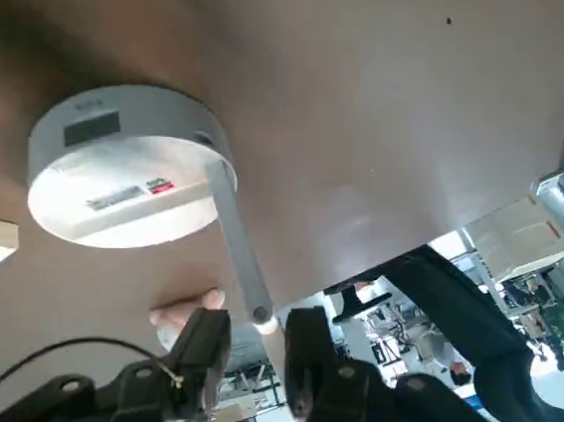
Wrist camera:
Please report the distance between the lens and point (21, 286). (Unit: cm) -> 34.9 centimetres
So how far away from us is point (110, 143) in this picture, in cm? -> 18.4 centimetres
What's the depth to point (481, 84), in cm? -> 29.3 centimetres
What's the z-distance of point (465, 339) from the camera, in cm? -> 100.6 centimetres
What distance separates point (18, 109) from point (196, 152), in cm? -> 9.1 centimetres
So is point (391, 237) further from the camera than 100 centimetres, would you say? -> no
